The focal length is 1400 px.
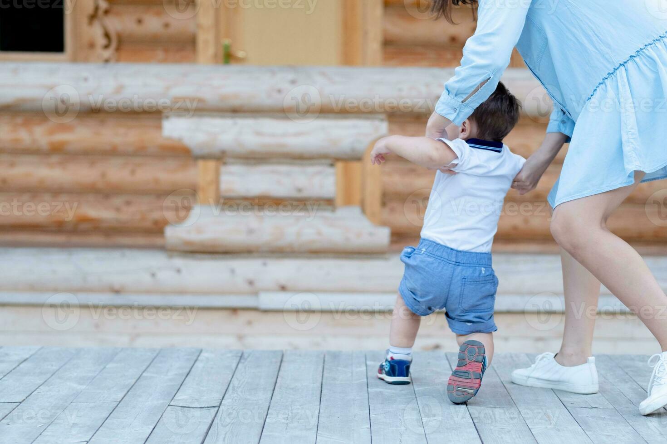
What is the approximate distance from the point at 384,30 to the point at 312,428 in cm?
681

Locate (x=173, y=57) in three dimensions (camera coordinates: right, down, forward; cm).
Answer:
(-122, -125, 1064)

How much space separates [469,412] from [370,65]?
6.23m

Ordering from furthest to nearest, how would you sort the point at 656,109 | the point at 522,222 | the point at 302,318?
the point at 522,222 > the point at 302,318 > the point at 656,109

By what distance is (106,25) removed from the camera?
1057 centimetres

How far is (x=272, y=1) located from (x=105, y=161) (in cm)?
181

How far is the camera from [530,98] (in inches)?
304

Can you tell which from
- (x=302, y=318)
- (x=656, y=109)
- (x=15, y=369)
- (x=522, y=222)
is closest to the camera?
(x=656, y=109)

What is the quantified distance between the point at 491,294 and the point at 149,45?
6.58m

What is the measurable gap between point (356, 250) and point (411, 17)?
3.37 metres

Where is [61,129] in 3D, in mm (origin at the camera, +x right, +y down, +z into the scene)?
(-1853, -631, 9531)

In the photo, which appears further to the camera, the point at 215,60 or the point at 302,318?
the point at 215,60

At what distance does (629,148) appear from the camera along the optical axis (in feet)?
13.3

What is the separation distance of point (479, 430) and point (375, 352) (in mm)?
1783

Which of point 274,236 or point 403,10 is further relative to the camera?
point 403,10

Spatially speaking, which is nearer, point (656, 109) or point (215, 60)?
point (656, 109)

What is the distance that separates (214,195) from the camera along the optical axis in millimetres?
10359

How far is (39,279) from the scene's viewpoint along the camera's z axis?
25.1ft

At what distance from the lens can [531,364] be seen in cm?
547

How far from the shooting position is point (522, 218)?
10125mm

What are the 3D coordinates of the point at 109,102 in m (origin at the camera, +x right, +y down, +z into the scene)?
(-1.22, -0.65, 7.63)

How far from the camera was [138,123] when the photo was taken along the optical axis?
10.5m

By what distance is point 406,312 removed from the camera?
4820 millimetres
